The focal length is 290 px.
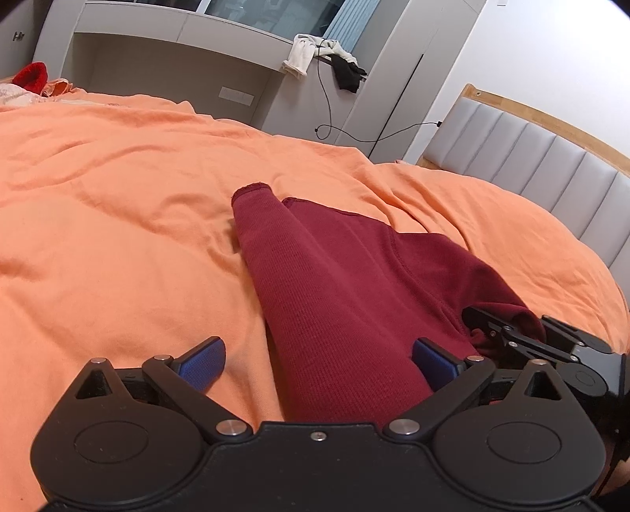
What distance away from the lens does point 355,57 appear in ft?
5.53

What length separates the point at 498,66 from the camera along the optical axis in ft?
4.16

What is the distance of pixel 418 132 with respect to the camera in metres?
1.86

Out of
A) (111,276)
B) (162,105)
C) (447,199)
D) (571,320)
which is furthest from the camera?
(162,105)

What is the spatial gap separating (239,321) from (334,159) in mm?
486

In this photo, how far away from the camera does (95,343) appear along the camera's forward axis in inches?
4.11

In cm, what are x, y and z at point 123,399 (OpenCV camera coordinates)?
(-5.4, 3.4, 6.2)

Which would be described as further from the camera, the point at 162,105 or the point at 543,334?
the point at 162,105

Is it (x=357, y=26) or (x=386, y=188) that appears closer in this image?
(x=386, y=188)

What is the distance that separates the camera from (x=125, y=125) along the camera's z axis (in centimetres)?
33.1

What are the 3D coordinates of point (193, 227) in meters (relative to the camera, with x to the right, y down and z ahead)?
(-0.103, -0.036, 0.219)

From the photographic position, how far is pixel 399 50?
1.46 metres

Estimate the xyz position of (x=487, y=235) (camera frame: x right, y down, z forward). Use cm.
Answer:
(30.4, -6.9, 48.9)

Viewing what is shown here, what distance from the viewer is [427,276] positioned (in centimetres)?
26.2

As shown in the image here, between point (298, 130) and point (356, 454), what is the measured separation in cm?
181.3

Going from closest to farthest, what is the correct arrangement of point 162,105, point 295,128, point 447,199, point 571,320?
1. point 571,320
2. point 447,199
3. point 162,105
4. point 295,128

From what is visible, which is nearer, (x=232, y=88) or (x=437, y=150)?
(x=437, y=150)

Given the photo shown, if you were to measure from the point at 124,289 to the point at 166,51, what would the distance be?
2.20 m

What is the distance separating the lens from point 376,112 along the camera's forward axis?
1698 mm

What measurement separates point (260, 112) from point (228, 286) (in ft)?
6.17

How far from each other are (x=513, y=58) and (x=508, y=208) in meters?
1.54

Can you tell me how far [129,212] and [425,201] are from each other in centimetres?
50.2

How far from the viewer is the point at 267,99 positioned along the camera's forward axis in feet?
5.27
